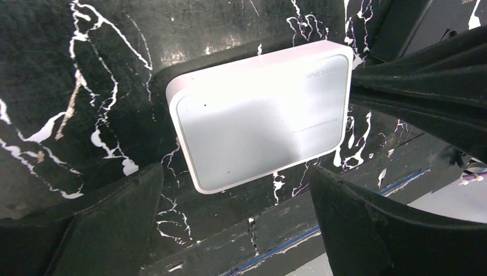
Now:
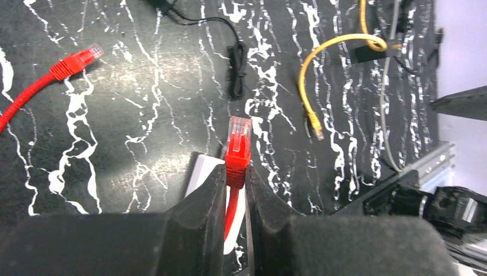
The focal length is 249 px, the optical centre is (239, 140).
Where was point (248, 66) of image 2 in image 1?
out of view
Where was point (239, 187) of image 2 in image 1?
moved
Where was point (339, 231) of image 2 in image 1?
on the gripper
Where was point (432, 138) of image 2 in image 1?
out of view
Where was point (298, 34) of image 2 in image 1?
out of view
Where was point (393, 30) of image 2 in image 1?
out of view
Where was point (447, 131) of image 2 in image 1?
out of view
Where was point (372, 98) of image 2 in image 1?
out of view
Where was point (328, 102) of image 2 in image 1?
out of view
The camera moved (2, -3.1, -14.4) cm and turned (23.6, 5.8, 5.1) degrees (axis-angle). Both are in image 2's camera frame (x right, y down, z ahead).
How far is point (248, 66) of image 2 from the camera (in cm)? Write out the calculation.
Same point in image 1: out of view, so can't triangulate
Depth by eye ~ 31.1 cm
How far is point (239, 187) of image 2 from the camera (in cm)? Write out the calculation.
Same point in image 1: it moved, so can't triangulate
Depth by eye ~ 14.5 cm
